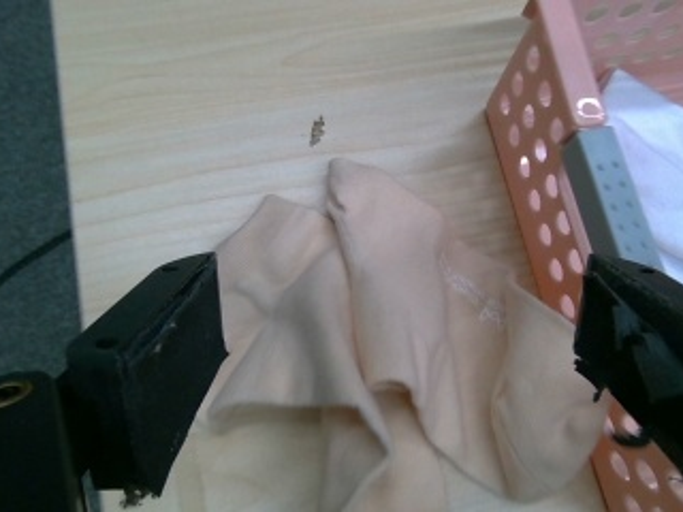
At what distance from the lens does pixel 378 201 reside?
20.9 centimetres

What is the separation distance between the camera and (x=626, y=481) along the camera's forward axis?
0.531 feet

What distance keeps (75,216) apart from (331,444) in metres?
0.14

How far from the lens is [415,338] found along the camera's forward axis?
7.71 inches

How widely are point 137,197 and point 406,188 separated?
119 mm

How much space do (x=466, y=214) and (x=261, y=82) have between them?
0.12 metres

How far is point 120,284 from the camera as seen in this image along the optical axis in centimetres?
19.6

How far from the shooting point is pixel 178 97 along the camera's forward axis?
0.22 metres

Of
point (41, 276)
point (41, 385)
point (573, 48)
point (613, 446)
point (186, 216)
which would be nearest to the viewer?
point (41, 385)

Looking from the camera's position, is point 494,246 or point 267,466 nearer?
point 267,466

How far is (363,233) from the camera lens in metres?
0.20

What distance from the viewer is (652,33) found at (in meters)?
0.19

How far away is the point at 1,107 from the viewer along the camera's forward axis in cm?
89.0

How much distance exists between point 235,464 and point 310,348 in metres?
0.05

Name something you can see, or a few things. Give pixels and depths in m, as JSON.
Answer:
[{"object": "beige socks", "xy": [376, 353], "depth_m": 0.193}]

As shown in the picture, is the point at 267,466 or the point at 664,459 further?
the point at 267,466

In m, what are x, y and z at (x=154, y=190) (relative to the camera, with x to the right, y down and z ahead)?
(-0.082, -0.029, 0.207)

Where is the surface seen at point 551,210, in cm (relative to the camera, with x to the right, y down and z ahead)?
(8.1, -1.8, 17.5)
